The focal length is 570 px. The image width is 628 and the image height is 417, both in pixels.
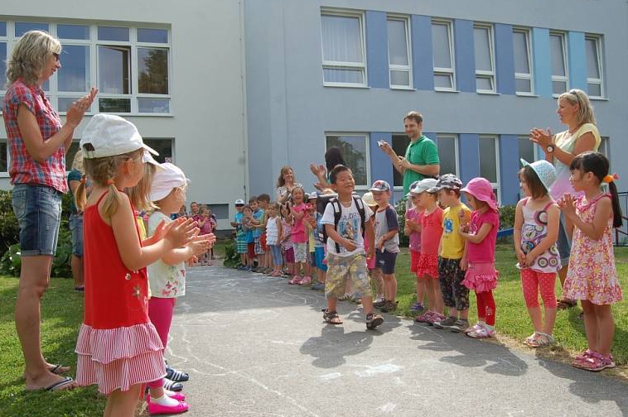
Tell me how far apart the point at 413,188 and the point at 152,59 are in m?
14.8

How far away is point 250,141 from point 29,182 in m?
15.8

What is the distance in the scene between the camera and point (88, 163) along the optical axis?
8.95 feet

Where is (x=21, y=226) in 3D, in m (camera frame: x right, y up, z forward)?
(-1.95, -0.12, 3.83)

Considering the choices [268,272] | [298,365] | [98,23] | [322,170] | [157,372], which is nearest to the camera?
[157,372]

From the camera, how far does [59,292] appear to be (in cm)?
820

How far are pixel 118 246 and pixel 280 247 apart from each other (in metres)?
8.37

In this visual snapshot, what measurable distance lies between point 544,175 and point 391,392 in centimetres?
253

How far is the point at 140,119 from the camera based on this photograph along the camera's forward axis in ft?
60.2

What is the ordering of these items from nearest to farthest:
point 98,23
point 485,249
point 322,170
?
point 485,249 < point 322,170 < point 98,23

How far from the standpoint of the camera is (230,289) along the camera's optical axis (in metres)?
8.98

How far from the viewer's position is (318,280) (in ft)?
29.7

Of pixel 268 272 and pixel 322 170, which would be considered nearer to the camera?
pixel 322 170

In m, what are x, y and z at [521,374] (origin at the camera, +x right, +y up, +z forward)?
(1.49, -1.20, 4.15)

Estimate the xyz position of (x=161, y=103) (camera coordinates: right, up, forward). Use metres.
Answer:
(-5.00, 3.46, 18.78)

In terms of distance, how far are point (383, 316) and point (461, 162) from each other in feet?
45.1

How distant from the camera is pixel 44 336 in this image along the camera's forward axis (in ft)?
17.3

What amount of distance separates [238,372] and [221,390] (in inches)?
16.4

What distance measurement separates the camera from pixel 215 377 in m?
4.17

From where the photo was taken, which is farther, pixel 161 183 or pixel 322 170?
pixel 322 170

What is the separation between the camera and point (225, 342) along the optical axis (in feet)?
17.3

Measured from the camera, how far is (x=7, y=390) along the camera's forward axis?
3.82 m
